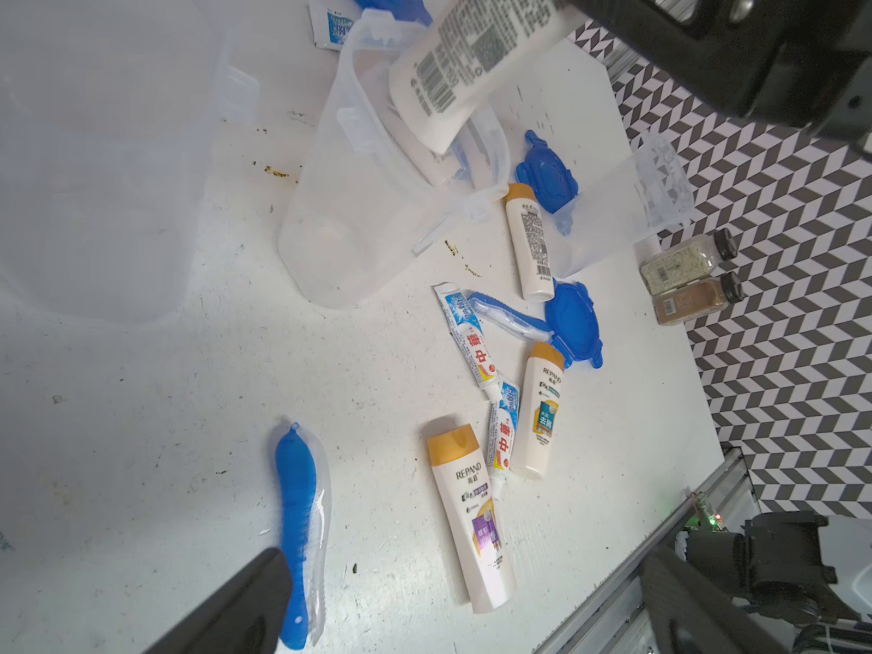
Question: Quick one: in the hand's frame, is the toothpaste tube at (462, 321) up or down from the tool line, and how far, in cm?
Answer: It's 3.4 cm down in the gripper's frame.

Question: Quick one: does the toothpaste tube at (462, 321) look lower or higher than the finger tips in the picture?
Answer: The toothpaste tube at (462, 321) is higher in the picture.

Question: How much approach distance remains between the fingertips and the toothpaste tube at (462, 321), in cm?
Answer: Close to 23.3 cm.

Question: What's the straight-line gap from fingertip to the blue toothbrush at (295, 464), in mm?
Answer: Looks like 141 mm.

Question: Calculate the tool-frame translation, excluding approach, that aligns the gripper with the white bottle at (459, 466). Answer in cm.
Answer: In gripper coordinates, pointing the fingers straight at the white bottle at (459, 466) calls for a shift of 0.6 cm to the right and 10.1 cm down.

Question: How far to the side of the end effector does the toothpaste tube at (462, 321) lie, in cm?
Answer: That's 1.2 cm to the right.

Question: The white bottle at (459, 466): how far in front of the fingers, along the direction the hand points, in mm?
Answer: Roughly 138 mm.

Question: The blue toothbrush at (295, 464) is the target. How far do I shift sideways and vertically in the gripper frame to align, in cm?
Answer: Move the gripper 8.7 cm to the left and 5.9 cm down.

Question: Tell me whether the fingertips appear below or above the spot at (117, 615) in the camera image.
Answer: In the camera image, the fingertips are above the spot at (117, 615).

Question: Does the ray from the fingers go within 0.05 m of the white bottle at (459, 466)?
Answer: No.

